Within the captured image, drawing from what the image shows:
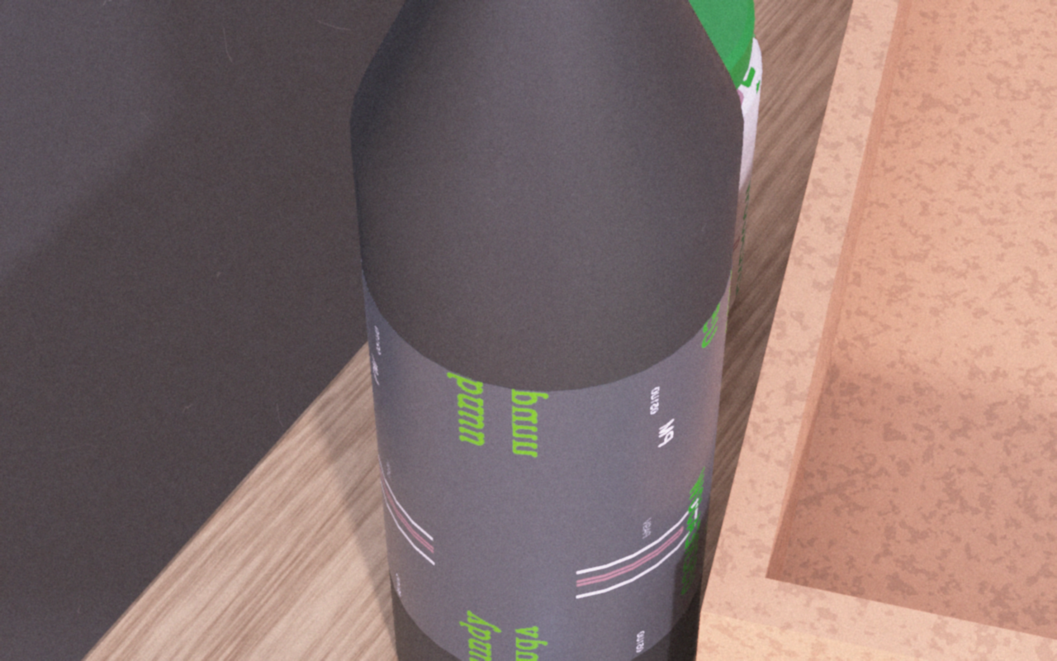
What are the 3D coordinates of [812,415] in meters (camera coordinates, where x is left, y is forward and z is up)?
(-0.071, 0.612, -0.021)

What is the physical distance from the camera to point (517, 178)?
43.6 cm

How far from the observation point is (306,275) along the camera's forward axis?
3.478 ft

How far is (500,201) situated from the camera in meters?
0.439

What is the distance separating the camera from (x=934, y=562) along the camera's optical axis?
0.620 m

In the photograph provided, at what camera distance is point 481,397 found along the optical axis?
478mm

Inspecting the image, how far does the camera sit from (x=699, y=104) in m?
0.447

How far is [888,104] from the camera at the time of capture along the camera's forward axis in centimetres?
71.7

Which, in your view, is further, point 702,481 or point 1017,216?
point 1017,216

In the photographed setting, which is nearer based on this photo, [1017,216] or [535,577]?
[535,577]

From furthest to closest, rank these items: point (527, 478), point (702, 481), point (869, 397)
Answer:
point (869, 397), point (702, 481), point (527, 478)

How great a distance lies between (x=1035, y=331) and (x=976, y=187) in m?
0.054

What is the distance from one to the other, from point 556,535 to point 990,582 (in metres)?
0.153

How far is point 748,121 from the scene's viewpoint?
61.2 centimetres

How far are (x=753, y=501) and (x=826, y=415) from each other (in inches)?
4.31

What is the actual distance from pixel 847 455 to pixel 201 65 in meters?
0.362

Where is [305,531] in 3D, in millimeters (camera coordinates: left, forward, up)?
(58, 632, -52)

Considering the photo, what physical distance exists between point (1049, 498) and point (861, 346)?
0.067 meters

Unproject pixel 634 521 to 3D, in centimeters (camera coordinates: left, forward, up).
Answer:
(-2.3, 51.6, -4.1)

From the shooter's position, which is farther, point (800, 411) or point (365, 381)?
point (365, 381)

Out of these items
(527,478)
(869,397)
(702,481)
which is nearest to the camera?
(527,478)

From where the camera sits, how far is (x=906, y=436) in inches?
25.37

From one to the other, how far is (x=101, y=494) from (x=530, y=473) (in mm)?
524
